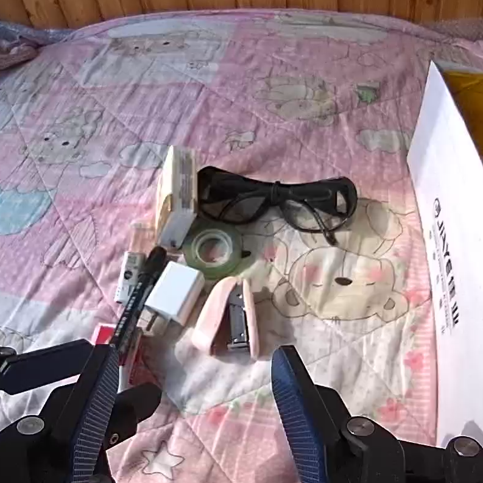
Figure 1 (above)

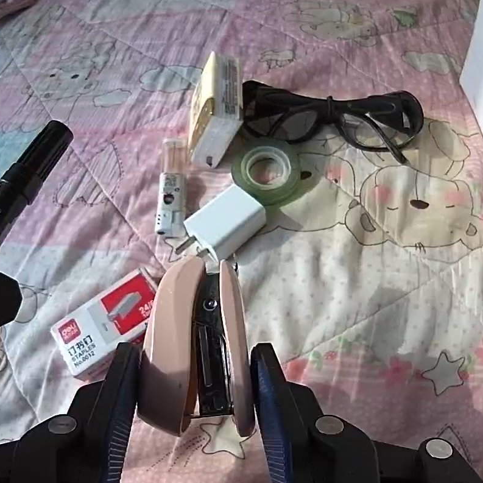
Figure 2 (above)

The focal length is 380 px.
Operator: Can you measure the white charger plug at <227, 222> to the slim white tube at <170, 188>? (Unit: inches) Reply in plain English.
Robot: Around 2.1 inches.
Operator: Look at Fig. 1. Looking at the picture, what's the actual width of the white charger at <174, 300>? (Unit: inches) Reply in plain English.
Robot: About 1.3 inches.
